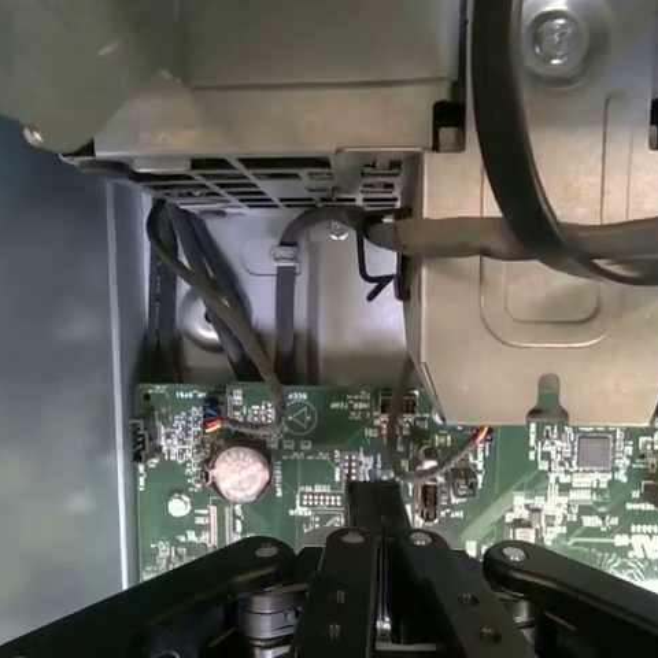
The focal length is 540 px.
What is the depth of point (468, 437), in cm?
18.8
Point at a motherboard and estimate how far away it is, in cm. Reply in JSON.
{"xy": [632, 501], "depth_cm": 18.7}
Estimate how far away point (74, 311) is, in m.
0.180
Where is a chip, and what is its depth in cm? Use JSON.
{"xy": [592, 446], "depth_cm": 18.6}
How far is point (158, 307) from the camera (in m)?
0.204
